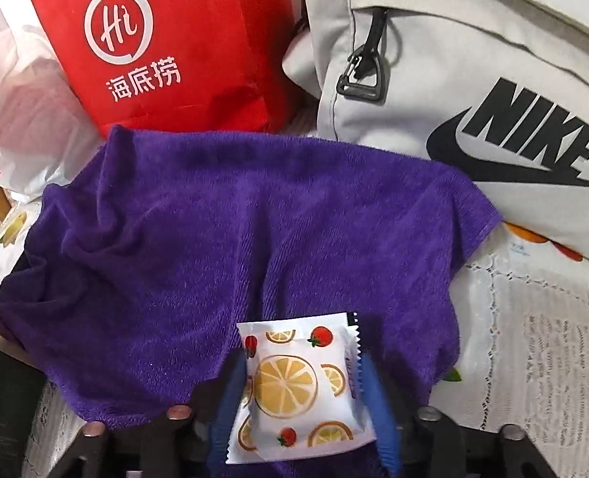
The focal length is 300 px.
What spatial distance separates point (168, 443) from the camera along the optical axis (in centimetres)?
5.6

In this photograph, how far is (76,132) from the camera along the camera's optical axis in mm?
282

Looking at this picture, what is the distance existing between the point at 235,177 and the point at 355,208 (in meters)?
0.097

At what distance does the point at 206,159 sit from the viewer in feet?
0.763

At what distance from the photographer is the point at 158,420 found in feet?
0.212

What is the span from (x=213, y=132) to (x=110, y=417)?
8.27 inches

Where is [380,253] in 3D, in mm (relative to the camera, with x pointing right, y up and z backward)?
(50, -8, -167)

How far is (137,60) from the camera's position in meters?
0.201

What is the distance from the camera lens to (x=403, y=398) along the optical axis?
7.7 cm

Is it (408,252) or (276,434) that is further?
(408,252)

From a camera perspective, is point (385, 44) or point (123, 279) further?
point (123, 279)

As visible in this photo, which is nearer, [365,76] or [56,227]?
[365,76]

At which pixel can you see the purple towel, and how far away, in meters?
(249, 224), 0.193 meters

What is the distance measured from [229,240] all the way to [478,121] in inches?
6.76

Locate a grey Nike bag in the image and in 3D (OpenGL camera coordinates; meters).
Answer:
[513,98], at (0.120, 0.085, -0.118)

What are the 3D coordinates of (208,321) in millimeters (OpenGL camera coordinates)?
(-48, -45, -153)

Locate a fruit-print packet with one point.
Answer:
(293,386)

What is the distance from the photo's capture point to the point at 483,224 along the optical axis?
141mm

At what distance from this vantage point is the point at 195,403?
0.248 ft

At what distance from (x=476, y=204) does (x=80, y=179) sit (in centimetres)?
33.6
